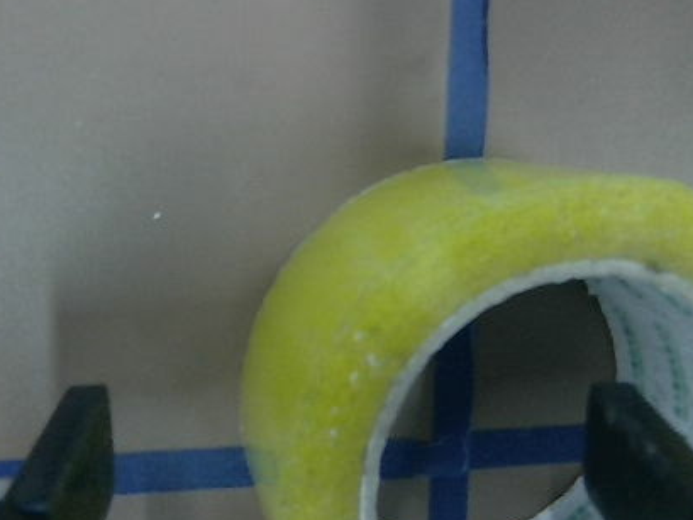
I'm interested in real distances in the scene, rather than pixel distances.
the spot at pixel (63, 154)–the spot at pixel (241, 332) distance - 6cm
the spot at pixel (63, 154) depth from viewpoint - 16cm
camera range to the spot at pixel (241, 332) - 18cm
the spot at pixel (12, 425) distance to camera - 17cm
